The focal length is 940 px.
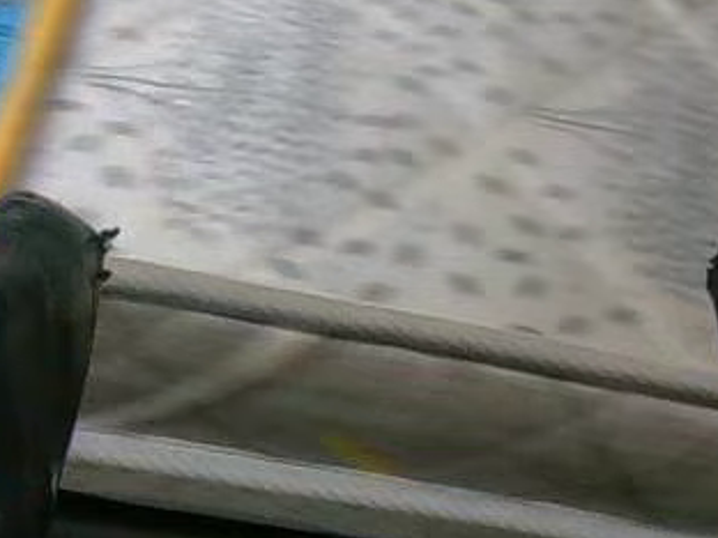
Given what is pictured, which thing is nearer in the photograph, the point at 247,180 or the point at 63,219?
the point at 63,219

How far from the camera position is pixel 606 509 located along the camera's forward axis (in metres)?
0.340

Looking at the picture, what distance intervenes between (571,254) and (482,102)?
2.54 inches

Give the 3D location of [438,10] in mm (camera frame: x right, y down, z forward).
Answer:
(30, -99, 355)

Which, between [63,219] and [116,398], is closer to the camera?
[63,219]

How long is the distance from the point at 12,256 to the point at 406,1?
0.971 feet

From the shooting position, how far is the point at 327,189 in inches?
12.54

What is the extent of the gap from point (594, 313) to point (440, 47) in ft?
0.371

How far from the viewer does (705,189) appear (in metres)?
0.348

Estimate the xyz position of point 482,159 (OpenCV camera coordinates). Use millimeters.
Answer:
(44, -39, 334)

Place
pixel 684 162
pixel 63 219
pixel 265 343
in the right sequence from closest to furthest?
pixel 63 219 < pixel 265 343 < pixel 684 162

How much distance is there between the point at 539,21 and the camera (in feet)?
1.189

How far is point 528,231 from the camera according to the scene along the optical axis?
32.8 cm

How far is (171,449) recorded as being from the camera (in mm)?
331

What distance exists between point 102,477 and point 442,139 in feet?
0.600

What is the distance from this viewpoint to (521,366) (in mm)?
310

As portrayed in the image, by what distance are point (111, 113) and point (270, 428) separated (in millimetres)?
118

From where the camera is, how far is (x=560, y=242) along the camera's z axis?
0.328m

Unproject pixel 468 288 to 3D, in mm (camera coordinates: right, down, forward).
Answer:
(36, 6, 316)

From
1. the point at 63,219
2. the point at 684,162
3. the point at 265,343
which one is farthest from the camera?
the point at 684,162

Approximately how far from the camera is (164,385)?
0.307 metres

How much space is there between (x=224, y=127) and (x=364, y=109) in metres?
0.051
